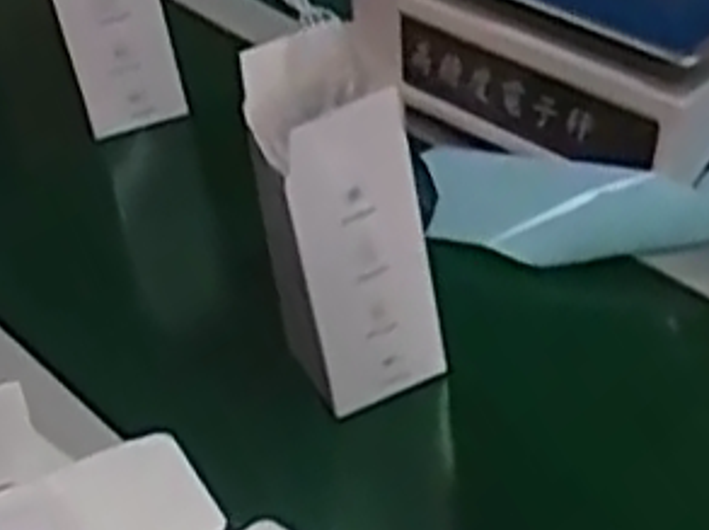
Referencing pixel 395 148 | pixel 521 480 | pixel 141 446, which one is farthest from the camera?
pixel 521 480

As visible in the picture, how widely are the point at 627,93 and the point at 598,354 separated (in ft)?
0.588

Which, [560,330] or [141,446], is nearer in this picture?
[141,446]

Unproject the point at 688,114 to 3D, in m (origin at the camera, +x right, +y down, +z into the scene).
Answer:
(0.196, -0.089, 0.816)

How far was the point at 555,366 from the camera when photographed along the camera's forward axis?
0.906 metres

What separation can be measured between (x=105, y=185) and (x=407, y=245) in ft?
1.569

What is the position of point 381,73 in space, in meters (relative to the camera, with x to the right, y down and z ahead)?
(0.013, -0.094, 0.691)

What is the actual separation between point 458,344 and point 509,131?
0.144m

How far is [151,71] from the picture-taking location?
3.245 feet

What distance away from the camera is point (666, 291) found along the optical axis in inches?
34.72

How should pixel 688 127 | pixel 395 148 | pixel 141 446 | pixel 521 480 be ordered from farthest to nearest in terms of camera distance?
pixel 521 480
pixel 688 127
pixel 395 148
pixel 141 446

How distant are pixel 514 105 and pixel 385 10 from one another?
243 mm

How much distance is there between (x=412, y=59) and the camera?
94.4 cm

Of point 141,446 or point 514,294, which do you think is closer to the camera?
point 141,446

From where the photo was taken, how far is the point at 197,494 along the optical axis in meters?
0.563

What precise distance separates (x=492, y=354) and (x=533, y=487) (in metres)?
0.106

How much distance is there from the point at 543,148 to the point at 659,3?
0.115 meters

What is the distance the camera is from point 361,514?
1005mm

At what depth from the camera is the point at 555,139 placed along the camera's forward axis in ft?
2.893

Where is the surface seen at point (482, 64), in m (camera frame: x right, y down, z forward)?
(0.084, -0.131, 0.917)

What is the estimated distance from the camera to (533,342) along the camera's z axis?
2.942 feet

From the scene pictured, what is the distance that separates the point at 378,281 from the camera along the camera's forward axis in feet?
2.405
